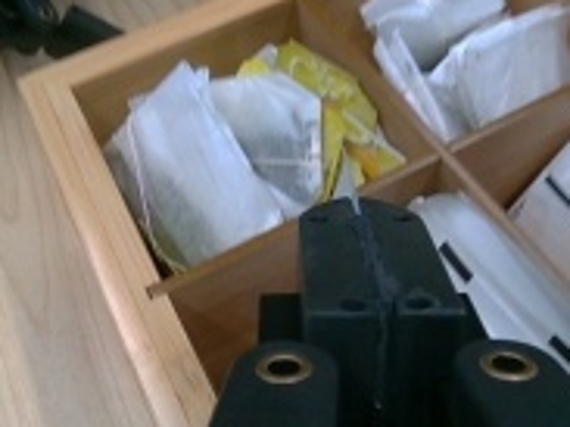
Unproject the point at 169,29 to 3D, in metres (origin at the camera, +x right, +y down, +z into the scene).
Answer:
(-0.031, -0.050, 0.184)

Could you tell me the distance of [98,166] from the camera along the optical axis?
6.27 inches

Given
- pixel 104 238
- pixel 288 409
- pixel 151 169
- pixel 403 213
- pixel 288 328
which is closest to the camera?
pixel 288 409

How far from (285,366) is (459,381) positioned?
1.9 cm

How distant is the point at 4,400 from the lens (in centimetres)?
20.8

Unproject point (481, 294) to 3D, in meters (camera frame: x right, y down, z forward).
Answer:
(0.040, 0.017, 0.138)

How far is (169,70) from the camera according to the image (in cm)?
18.4

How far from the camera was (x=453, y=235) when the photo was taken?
14.4 cm

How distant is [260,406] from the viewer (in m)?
0.07

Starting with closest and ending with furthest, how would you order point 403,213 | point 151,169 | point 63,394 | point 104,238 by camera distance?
1. point 403,213
2. point 104,238
3. point 151,169
4. point 63,394

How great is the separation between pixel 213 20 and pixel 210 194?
5.4 cm

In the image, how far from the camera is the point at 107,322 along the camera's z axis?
0.22 meters

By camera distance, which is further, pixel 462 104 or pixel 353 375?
pixel 462 104

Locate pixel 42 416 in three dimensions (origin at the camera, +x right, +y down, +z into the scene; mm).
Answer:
(-73, 61, 204)

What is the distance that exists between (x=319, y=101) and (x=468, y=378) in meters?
0.11

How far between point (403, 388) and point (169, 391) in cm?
5.9

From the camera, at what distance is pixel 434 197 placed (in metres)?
0.15

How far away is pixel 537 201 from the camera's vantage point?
0.14 m

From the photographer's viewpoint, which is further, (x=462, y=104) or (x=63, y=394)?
(x=63, y=394)

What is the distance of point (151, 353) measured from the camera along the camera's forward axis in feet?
0.43

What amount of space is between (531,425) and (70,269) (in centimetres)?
19.5

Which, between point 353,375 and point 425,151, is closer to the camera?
point 353,375

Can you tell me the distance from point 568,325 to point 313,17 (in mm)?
105
